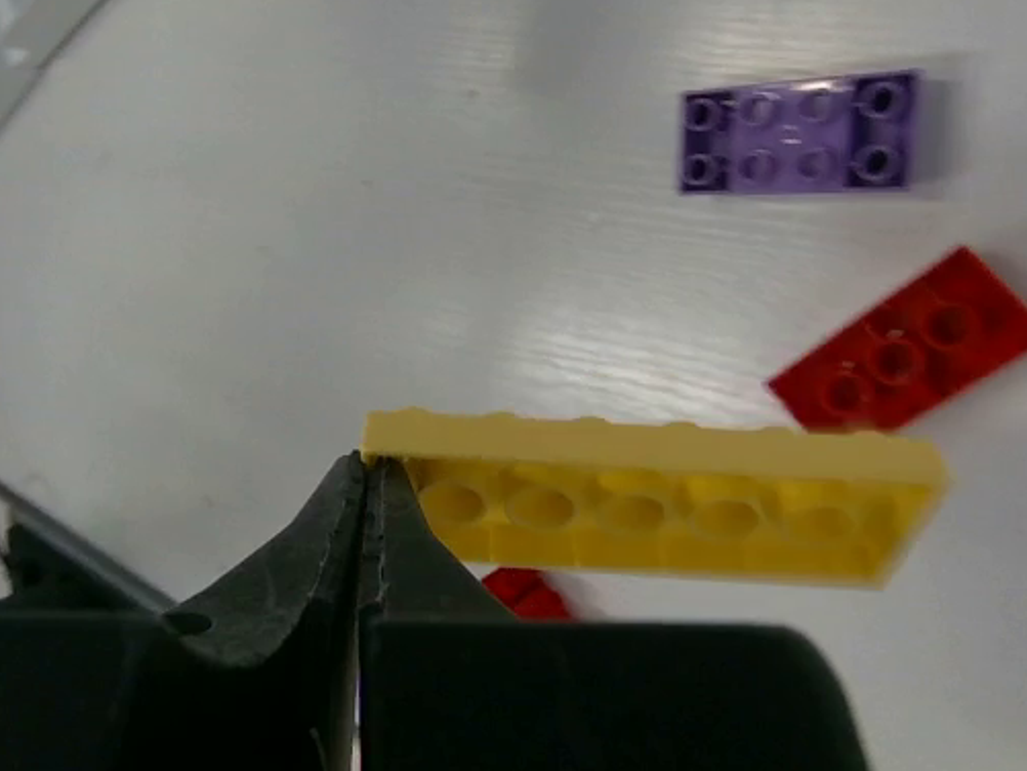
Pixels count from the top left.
If the yellow lego near (786, 505) and the red lego near (954, 325) swapped places, would the yellow lego near (786, 505) end up farther left in the picture? Answer in JSON.
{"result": "no"}
If a robot used the yellow lego near (786, 505)'s position as its estimate of where the red lego near (954, 325) is, which way would that estimate be off in the image, left or right? Answer in JSON.
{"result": "left"}
At a constant speed, which of the yellow lego near (786, 505) or the red lego near (954, 325) would the camera reach sooner if heading straight for it? Answer in JSON.
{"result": "the yellow lego"}
To get the purple lego near (831, 132) more centred, should the arm rotate the camera a bit left? Answer in JSON.
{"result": "no"}
In a top-to-bottom list of what's in the photo, would the purple lego near (831, 132) be placed after the yellow lego near (786, 505)? Answer in JSON.
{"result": "no"}
If a radar at the camera scanned the scene, which of the yellow lego near (786, 505) or the purple lego near (831, 132) would give the longer echo delay? Answer in JSON.
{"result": "the purple lego"}
